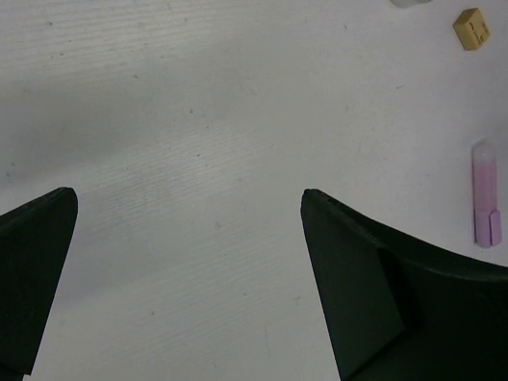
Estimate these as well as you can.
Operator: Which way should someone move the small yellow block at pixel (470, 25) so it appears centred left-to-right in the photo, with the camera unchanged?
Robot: Left.
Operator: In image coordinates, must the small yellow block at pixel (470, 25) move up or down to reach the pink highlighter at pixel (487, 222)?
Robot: Down.
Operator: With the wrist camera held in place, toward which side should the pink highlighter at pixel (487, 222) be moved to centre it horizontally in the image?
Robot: Left.
